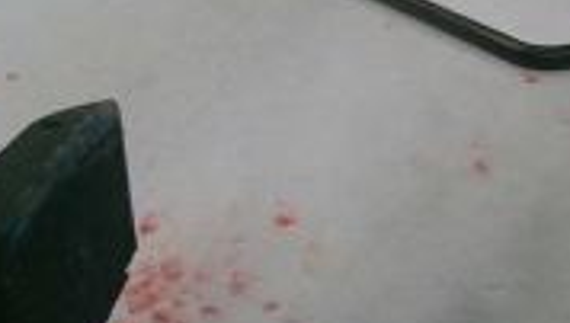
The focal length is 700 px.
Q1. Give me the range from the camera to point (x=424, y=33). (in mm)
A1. 182 millimetres

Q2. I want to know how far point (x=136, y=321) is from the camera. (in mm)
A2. 148 millimetres

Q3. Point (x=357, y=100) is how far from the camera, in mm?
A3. 173 millimetres

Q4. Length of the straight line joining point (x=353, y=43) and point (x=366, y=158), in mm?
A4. 39 millimetres

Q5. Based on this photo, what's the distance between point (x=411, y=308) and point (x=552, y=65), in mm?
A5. 71 millimetres

